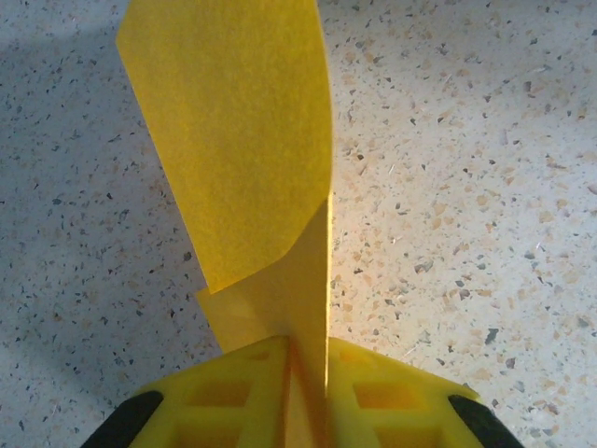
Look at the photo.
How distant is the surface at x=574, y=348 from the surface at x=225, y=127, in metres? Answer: 0.132 m
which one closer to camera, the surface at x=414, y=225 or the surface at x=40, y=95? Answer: the surface at x=414, y=225
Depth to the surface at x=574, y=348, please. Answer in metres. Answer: 0.106 m
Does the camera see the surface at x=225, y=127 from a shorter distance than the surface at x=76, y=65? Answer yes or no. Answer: yes
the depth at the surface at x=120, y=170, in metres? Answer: 0.159 m
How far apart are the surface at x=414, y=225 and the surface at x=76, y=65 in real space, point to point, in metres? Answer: 0.175 m
